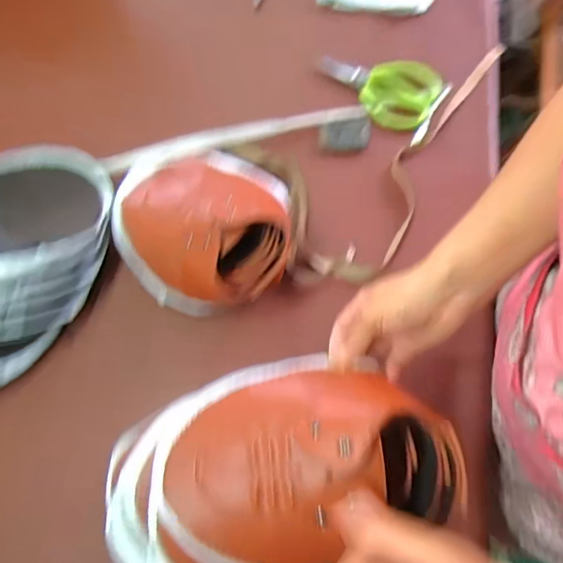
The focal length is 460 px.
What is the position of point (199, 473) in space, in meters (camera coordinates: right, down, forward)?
(-0.070, 0.165, 0.398)

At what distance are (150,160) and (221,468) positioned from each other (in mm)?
421

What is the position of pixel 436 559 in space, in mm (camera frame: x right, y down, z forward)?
(85, 153, 255)

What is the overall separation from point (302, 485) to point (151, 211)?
38.2 cm

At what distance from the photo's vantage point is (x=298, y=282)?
59.2 centimetres

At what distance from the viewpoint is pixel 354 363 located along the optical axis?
42.9 cm

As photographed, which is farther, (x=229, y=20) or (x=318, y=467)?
(x=229, y=20)

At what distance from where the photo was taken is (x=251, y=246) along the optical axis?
1.744ft

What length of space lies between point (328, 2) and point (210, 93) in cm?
24.8

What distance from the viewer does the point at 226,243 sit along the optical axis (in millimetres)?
523

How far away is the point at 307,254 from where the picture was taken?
0.613 meters

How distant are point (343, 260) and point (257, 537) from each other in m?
0.347

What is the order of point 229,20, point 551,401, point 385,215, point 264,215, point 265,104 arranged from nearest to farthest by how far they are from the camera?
1. point 551,401
2. point 264,215
3. point 385,215
4. point 229,20
5. point 265,104

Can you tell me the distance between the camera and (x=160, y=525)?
40.3 cm

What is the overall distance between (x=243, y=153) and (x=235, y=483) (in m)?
0.435

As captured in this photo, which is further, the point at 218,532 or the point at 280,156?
the point at 280,156

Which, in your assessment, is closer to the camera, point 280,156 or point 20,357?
point 20,357

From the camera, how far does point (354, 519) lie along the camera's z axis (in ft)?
0.944

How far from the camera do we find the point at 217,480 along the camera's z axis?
39.5 cm

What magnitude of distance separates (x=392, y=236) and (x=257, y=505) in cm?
38.9

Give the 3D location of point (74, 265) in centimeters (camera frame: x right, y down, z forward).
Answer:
(-24.8, -1.9, 55.7)

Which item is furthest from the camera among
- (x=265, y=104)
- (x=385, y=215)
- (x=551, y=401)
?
(x=265, y=104)

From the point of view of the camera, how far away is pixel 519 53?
1462 millimetres
